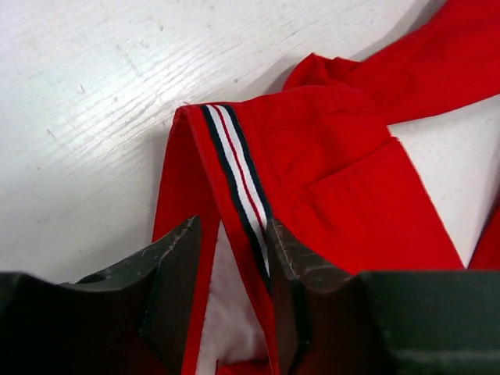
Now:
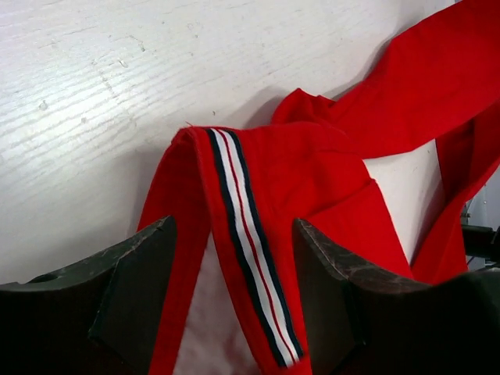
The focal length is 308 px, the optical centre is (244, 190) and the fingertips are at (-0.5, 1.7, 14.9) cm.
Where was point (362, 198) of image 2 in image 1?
[379, 157]
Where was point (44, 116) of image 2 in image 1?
[83, 99]
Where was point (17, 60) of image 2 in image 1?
[57, 55]
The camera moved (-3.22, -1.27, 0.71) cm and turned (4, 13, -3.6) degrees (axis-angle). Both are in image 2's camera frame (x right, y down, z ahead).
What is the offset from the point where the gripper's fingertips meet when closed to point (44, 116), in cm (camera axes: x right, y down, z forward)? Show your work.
Same point in image 1: (83, 99)
Lens distortion: small
Without the rotation = (83, 99) rotated by (-4, -13, 3.6) degrees = (-8, 96)
Parallax in x = -8 - 44 = -52 px
Pixels from centre = -8 - 244 = -252 px
Depth = (focal length * move right - pixels from centre * move ahead) / parallax = (308 * (-3.22) - (-252) * 0.71) / (-52) = (-991.76 - (-178.92)) / (-52) = -812.84 / (-52) = 15.6 cm
Right of the camera = (x - centre x) * depth / focal length = (44 - 244) * 15.6 / 308 = -10.1 cm
Down from the camera = (y - centre y) * depth / focal length = (116 - 190) * 15.6 / 308 = -3.7 cm
Offset = (right, down, depth) - fingertips = (-10.1, -3.7, 15.6) - (-0.5, 1.7, 14.9) = (-9.6, -5.4, 0.7) cm
Between the fingers? no
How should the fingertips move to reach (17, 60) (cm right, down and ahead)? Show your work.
Same point in image 1: (57, 55)
Lens distortion: small
Without the rotation = (57, 55) rotated by (-4, -13, 3.6) degrees = (-37, 42)
Parallax in x = -37 - 17 = -54 px
Pixels from centre = -37 - 244 = -281 px
Depth = (focal length * move right - pixels from centre * move ahead) / parallax = (308 * (-3.22) - (-281) * 0.71) / (-54) = (-991.76 - (-199.51)) / (-54) = -792.25 / (-54) = 14.7 cm
Right of the camera: about -11.0 cm
Down from the camera: about -6.3 cm
Offset = (right, down, depth) - fingertips = (-11.0, -6.3, 14.7) - (-0.5, 1.7, 14.9) = (-10.5, -8.0, -0.2) cm
Between the fingers? no
